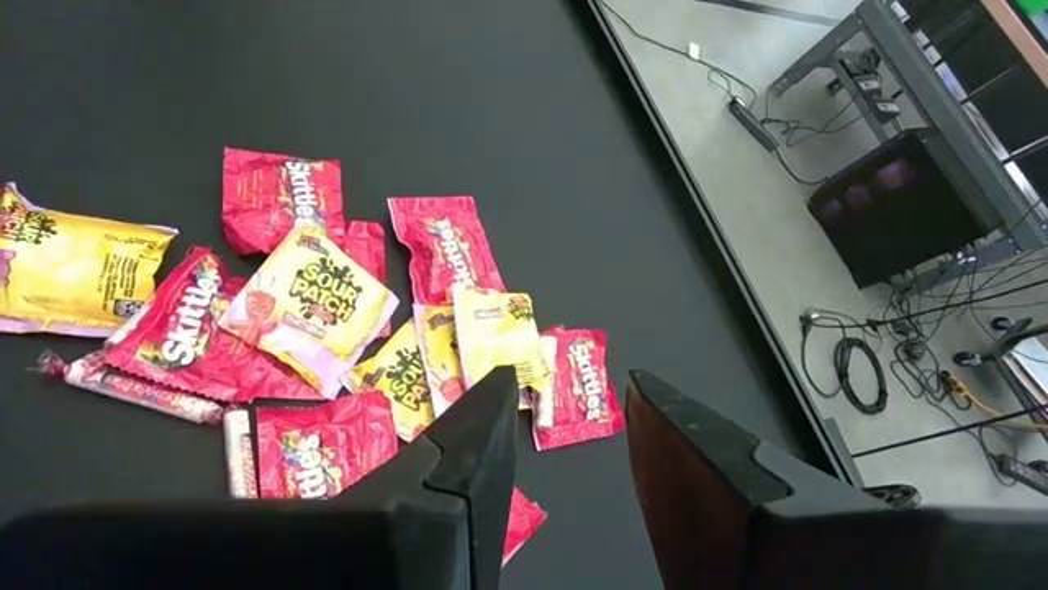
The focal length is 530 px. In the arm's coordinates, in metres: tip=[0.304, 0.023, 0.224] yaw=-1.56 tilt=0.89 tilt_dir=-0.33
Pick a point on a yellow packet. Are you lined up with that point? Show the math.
Yellow packet: pixel (311, 310)
Going straight down, the gripper lands at: (385, 497)
Error right in the picture: about -0.058 m
Error up in the picture: about 0.097 m
Picture right, in the arm's axes = (cos(yaw), sin(yaw)) = (cos(-1.56), sin(-1.56)) = (0.011, -1.000)
Picture up, in the arm's axes = (-sin(yaw), cos(yaw)) = (1.000, 0.011)
Move = error right * picture right + error up * picture up = -0.058 * (0.011, -1.000) + 0.097 * (1.000, 0.011) = (0.096, 0.059) m
Goal = tip + move = (0.304, 0.023) + (0.096, 0.059) = (0.400, 0.082) m
Distance to move = sqrt(0.096^2 + 0.059^2) = 0.113 m
Lined up (within 0.02 m)? 0.113 >= 0.02, so no
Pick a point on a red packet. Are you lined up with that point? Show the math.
Red packet: pixel (282, 189)
Going straight down, the gripper lands at: (385, 497)
Error right in the picture: about -0.092 m
Error up in the picture: about 0.183 m
Picture right, in the arm's axes = (cos(yaw), sin(yaw)) = (cos(-1.56), sin(-1.56)) = (0.011, -1.000)
Picture up, in the arm's axes = (-sin(yaw), cos(yaw)) = (1.000, 0.011)
Move = error right * picture right + error up * picture up = -0.092 * (0.011, -1.000) + 0.183 * (1.000, 0.011) = (0.182, 0.094) m
Goal = tip + move = (0.304, 0.023) + (0.182, 0.094) = (0.486, 0.117) m
Distance to move = sqrt(0.182^2 + 0.094^2) = 0.205 m
Lined up (within 0.02 m)? 0.205 >= 0.02, so no
